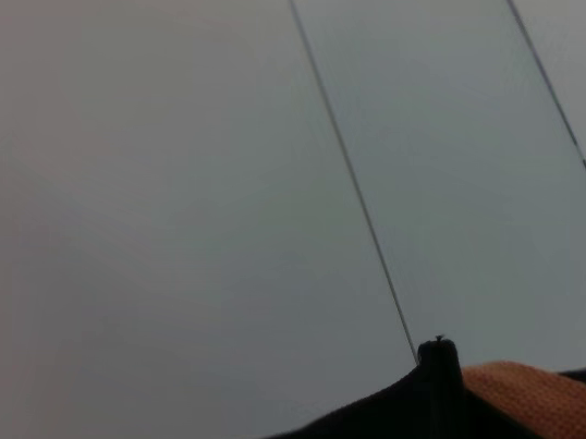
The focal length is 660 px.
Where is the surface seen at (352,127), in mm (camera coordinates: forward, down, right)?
(759, -105, 68)

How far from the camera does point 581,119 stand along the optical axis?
98.3cm

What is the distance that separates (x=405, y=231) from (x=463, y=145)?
0.604 ft

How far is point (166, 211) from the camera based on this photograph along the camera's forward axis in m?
0.59

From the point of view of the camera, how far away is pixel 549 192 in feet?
3.00

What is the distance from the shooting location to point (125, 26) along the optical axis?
645mm

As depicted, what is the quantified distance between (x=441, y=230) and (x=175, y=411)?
1.260 ft

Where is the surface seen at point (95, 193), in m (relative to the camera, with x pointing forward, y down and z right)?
(0.563, -0.022, -0.168)

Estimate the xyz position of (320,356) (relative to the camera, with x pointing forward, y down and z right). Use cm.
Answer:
(61.9, 12.8, 2.6)

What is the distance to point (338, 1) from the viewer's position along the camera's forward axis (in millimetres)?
845

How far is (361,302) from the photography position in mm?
668

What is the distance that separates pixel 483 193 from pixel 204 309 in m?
0.43

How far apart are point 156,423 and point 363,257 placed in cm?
27.7

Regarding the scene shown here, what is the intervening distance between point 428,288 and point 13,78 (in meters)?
0.46

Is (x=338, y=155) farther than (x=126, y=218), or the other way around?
(x=338, y=155)

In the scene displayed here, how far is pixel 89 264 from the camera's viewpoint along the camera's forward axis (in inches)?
21.17

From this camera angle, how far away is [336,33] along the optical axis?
815mm

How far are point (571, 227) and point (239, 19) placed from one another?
52.2 centimetres

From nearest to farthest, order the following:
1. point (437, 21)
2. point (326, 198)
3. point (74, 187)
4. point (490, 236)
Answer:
1. point (74, 187)
2. point (326, 198)
3. point (490, 236)
4. point (437, 21)

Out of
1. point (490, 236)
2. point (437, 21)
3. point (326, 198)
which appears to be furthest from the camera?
point (437, 21)

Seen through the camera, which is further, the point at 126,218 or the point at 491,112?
the point at 491,112

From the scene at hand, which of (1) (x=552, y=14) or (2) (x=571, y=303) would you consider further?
(1) (x=552, y=14)

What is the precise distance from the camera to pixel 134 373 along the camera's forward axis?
20.60 inches
